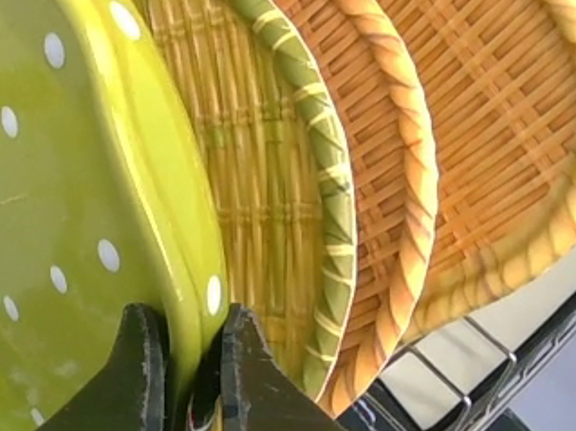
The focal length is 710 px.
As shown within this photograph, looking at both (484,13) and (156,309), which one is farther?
(484,13)

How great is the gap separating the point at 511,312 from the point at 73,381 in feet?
0.482

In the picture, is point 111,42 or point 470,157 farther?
point 470,157

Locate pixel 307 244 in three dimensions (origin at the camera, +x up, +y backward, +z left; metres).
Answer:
(-0.007, -0.182, -0.005)

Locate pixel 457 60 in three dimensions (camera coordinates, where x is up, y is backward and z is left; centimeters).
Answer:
(4.7, -22.0, -5.0)

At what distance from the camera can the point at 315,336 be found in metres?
0.178

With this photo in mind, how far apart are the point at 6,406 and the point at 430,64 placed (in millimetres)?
171

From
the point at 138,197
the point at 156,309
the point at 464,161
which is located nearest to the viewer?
the point at 138,197

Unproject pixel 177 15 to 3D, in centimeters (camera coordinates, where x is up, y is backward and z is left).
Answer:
(5.7, -19.8, 3.1)

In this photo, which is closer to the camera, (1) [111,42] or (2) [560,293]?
(1) [111,42]

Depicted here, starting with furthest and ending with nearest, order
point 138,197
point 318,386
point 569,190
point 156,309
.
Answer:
1. point 569,190
2. point 318,386
3. point 156,309
4. point 138,197

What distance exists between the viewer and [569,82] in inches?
7.89

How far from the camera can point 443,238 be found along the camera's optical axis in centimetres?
22.5

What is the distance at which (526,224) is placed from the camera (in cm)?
21.0

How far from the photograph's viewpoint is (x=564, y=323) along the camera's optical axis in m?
0.252

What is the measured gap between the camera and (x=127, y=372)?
4.04 inches

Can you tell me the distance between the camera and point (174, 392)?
4.71 inches

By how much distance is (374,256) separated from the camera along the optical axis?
0.663 feet

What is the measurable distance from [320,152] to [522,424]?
67.4 centimetres

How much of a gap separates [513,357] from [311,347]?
90 millimetres

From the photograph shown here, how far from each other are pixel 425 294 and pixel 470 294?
1.4 centimetres

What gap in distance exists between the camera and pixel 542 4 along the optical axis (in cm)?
19.9
